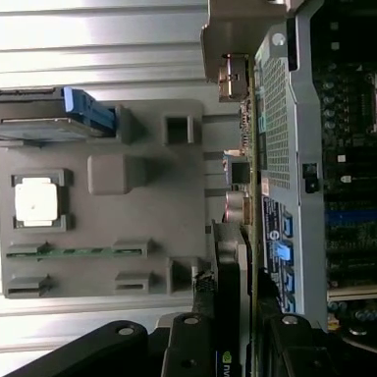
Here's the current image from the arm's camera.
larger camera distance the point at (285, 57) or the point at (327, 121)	the point at (327, 121)
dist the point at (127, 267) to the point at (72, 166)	12 cm
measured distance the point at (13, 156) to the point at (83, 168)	7 cm
